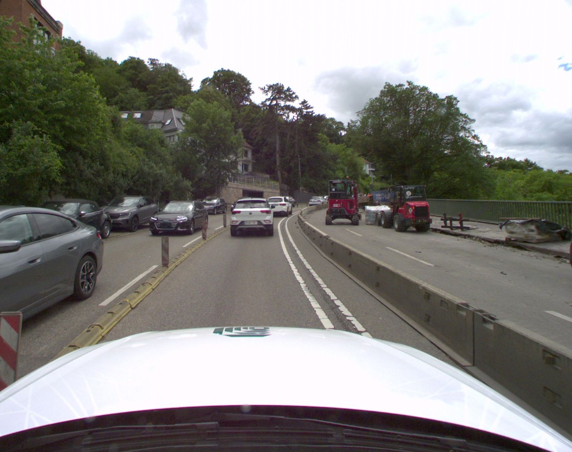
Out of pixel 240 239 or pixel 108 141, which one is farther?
pixel 108 141

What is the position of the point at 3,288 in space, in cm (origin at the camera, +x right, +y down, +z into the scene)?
(-291, 65, 321)

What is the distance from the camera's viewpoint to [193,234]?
48.4ft

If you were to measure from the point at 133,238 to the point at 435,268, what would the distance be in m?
10.4

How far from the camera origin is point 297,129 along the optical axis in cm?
6310

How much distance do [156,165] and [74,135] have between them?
12.7m

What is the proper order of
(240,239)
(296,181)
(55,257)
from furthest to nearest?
(296,181), (240,239), (55,257)

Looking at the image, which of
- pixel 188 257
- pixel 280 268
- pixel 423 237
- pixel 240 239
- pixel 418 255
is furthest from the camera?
pixel 423 237

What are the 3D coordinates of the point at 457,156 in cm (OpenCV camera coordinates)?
(1763, -737, 3855)

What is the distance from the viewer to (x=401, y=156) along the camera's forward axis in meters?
38.0

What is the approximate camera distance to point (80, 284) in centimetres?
495

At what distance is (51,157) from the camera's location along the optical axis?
11.3m

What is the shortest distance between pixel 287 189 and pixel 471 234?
53948 mm

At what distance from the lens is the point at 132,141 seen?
1052 inches

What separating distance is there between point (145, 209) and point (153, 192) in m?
8.14

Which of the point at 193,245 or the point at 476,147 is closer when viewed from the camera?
the point at 193,245

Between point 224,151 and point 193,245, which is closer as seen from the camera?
point 193,245

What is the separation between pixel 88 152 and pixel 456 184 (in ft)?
111

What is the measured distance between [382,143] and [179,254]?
1368 inches

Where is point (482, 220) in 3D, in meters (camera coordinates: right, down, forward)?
(9.08, -0.33, 17.76)

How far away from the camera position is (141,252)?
953 cm

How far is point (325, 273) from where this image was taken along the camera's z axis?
23.8 ft

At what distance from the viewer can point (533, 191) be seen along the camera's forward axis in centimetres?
5921
